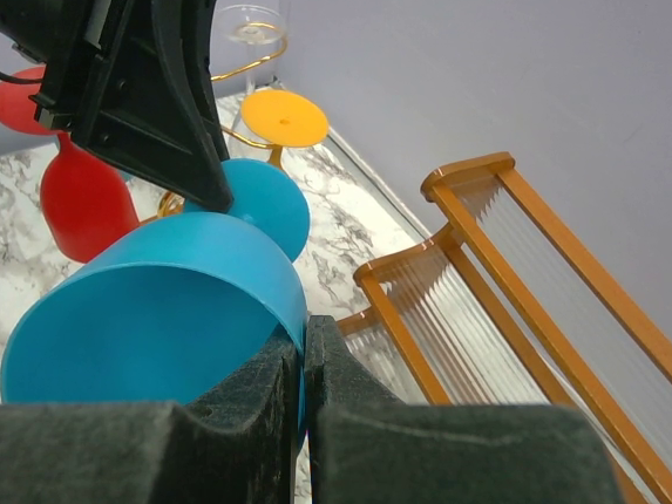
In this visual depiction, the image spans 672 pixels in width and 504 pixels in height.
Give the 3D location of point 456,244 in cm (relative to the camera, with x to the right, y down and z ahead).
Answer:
(14.7, -0.9, 56.5)

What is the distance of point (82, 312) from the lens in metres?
0.142

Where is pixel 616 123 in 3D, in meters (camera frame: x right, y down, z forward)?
(0.304, -0.139, 0.505)

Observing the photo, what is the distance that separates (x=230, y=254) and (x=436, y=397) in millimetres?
373

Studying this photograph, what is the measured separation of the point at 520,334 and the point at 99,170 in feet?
1.506

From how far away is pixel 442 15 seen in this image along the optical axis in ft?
2.059

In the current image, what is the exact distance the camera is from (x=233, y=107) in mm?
904

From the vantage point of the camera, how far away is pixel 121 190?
16.88 inches

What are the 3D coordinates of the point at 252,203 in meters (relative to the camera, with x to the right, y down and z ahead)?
(-0.048, -0.028, 0.266)

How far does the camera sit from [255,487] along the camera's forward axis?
54 mm

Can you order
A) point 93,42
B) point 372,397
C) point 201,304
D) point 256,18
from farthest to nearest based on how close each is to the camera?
1. point 256,18
2. point 93,42
3. point 201,304
4. point 372,397

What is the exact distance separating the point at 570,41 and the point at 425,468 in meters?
0.594

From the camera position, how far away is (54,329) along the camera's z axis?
0.131 m

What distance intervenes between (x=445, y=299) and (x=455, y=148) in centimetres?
23.1

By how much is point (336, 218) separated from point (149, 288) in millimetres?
626

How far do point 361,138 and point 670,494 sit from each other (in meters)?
0.699

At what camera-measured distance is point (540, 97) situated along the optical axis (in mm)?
563

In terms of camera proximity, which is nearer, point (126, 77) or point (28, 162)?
point (126, 77)

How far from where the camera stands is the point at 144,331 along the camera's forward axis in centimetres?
16.6

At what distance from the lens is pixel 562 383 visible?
19.42 inches

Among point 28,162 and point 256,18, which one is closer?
point 256,18

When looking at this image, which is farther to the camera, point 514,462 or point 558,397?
point 558,397

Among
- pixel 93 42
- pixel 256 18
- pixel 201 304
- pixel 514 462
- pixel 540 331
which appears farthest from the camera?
pixel 256 18
